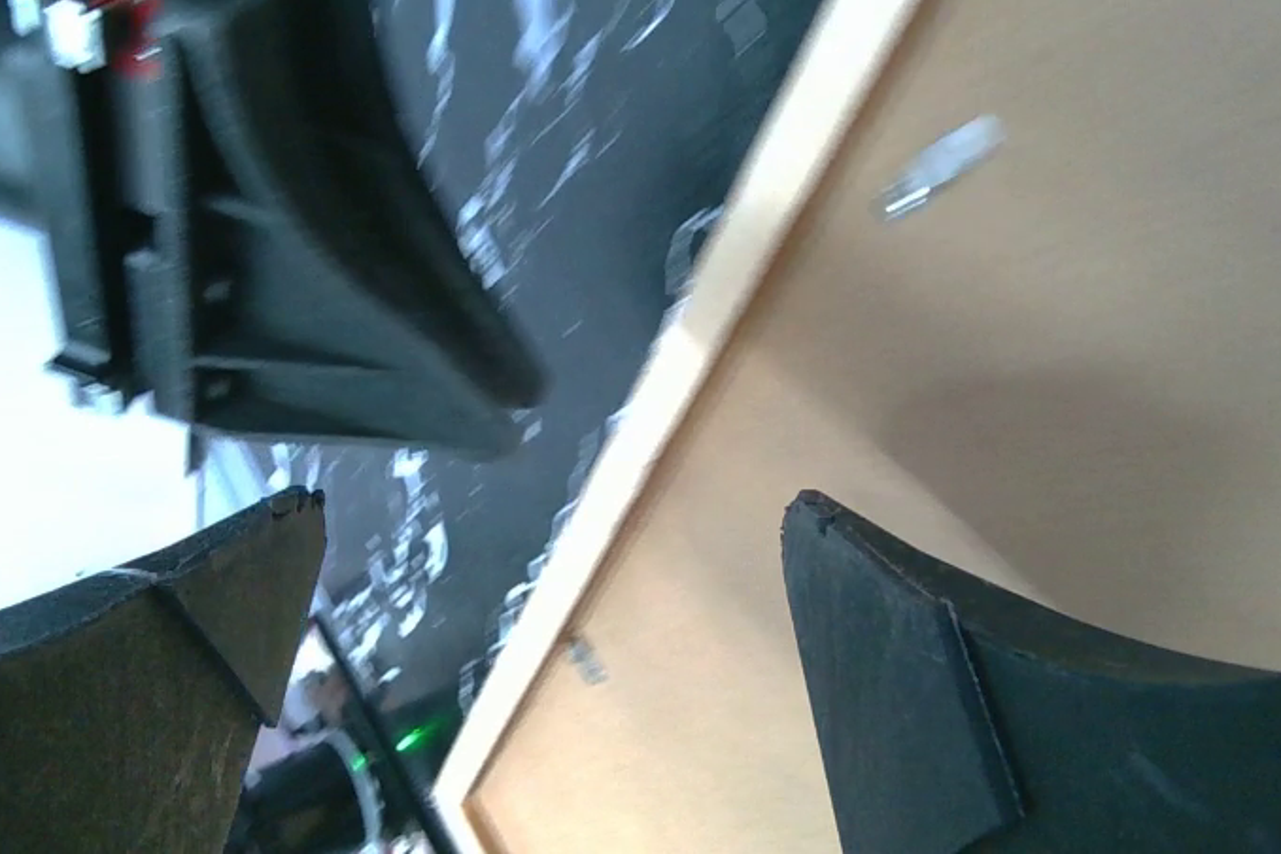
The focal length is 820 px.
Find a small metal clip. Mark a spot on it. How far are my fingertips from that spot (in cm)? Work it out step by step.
Where the fingertips would meet: pixel (545, 506), depth: about 14.9 cm
Small metal clip: pixel (968, 144), depth: about 14.4 cm
Ahead = object depth - fingertip depth = 14.4 - 14.9 = -0.5 cm
Right of the fingertips: about 7.5 cm
Down from the fingertips: about -6.4 cm
Straight-line distance = sqrt(ahead^2 + right^2 + down^2) = sqrt((-0.5)^2 + 7.5^2 + (-6.4)^2) = 9.9 cm
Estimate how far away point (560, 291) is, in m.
0.252
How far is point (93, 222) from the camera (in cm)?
15.0
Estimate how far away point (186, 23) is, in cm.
12.6
